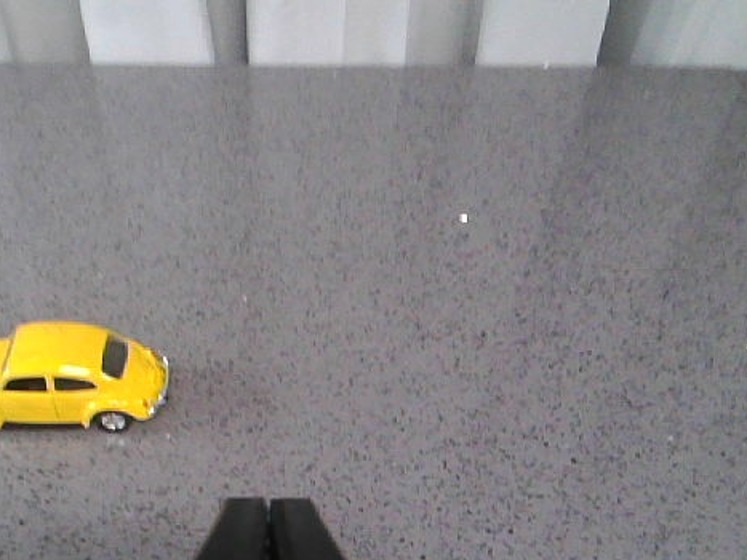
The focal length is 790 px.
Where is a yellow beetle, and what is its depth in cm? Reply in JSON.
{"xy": [64, 372], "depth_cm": 35.8}
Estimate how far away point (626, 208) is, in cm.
49.6
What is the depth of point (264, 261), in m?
0.464
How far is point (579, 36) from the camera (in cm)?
61.3
